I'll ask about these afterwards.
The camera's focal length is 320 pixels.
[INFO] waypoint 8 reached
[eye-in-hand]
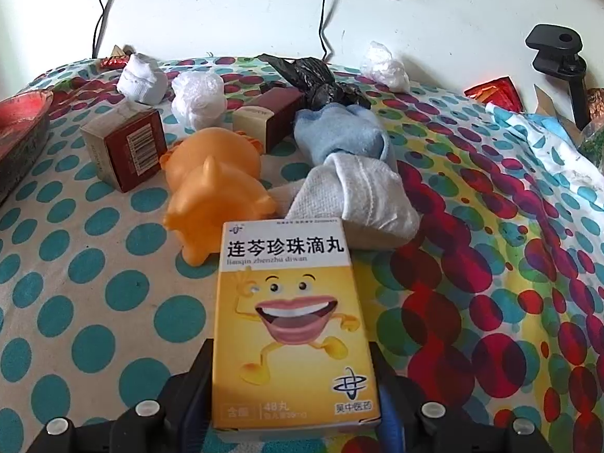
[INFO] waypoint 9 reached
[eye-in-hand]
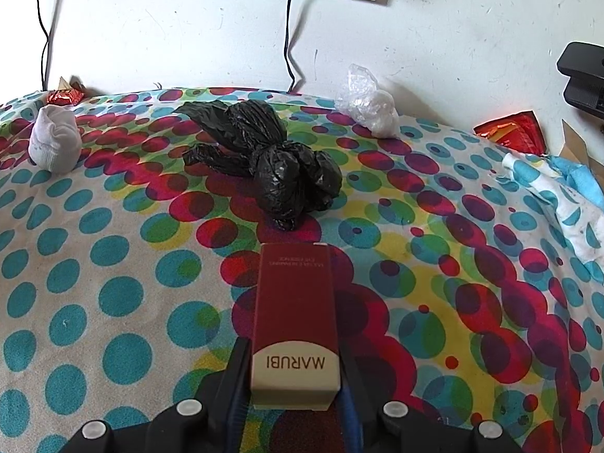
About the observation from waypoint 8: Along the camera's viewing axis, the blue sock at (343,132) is 16.2 centimeters out.
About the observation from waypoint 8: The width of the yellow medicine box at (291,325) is 4.9 centimeters.
